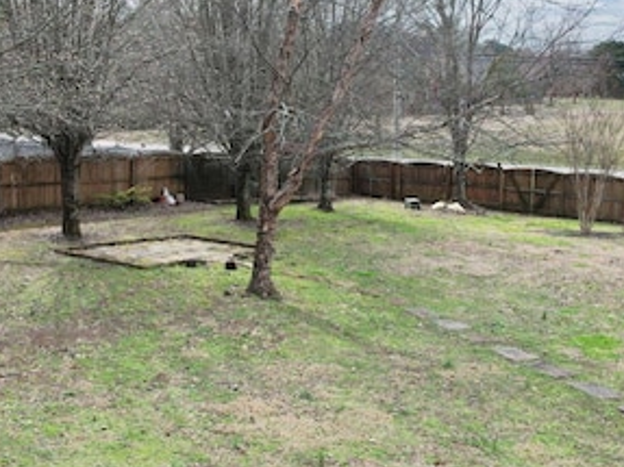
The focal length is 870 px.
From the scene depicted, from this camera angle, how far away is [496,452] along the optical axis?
5512 millimetres

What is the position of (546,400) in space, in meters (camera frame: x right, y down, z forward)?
(1.75, 1.24, 6.59)

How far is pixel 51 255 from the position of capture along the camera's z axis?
1159cm

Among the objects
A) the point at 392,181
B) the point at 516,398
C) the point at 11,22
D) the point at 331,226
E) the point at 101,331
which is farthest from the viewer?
the point at 392,181

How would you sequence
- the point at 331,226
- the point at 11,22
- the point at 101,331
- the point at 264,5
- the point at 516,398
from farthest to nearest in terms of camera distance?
1. the point at 331,226
2. the point at 264,5
3. the point at 11,22
4. the point at 101,331
5. the point at 516,398

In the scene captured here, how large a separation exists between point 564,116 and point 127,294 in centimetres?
1197

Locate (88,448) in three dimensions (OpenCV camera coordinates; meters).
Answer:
(-1.33, 1.27, 5.22)

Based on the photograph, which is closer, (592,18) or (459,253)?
(592,18)

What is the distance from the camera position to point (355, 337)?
814 cm

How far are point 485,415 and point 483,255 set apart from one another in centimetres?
710

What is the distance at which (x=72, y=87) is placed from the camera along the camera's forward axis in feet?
37.2

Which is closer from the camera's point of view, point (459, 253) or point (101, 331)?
point (101, 331)

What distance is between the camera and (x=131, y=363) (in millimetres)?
6998

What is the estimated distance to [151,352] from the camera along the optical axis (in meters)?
7.31

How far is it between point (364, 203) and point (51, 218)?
7.58m

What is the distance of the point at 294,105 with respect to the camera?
11.5 m

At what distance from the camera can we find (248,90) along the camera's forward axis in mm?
12885

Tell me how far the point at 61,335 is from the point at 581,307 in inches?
223

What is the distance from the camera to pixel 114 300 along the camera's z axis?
8979 millimetres

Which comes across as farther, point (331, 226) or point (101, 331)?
point (331, 226)

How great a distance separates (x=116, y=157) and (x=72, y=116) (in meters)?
6.04

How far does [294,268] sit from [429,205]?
9966 mm

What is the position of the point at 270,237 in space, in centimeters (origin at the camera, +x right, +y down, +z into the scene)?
(-44, 4, 924)
